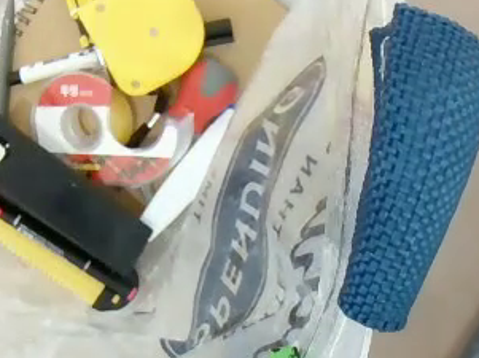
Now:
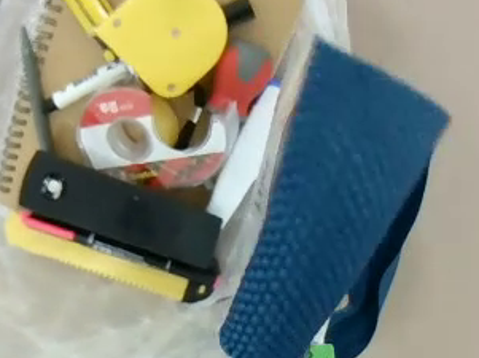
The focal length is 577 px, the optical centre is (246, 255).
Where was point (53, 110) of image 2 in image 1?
[16, 83]
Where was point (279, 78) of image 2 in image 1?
[238, 103]
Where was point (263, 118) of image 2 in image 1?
[215, 137]
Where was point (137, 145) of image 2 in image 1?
[88, 137]
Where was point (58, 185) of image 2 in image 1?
[2, 150]
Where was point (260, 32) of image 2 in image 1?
[232, 56]
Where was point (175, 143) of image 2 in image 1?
[126, 142]
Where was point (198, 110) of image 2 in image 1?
[155, 116]
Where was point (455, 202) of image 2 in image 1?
hidden
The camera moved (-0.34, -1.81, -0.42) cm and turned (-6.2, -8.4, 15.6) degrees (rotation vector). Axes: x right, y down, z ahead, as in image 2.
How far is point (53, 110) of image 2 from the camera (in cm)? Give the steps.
Match in image 1: (16, 83)
Lens distortion: too large to triangulate
Depth by eye ≈ 32.3 cm
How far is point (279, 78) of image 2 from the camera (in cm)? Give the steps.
Match in image 1: (238, 103)
Lens distortion: too large to triangulate
Depth by eye ≈ 29.3 cm
